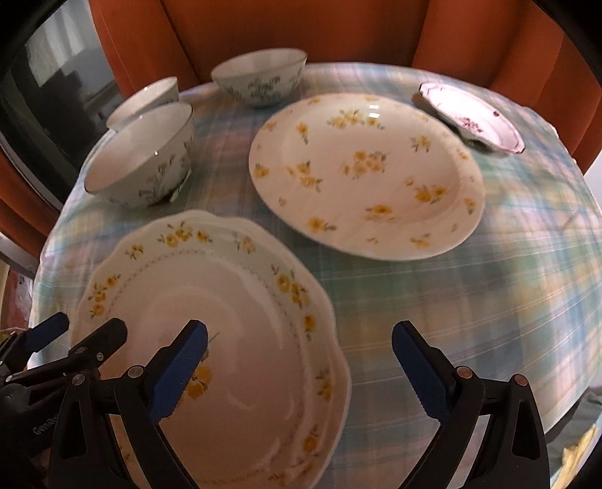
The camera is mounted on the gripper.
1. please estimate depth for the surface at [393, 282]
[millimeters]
152 millimeters
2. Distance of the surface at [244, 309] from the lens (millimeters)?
148 millimeters
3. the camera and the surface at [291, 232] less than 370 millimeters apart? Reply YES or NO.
YES
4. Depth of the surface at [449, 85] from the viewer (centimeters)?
28.5 centimeters
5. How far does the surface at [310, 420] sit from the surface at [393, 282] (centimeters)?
10.5 centimeters
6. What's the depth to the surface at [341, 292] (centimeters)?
15.2 centimeters
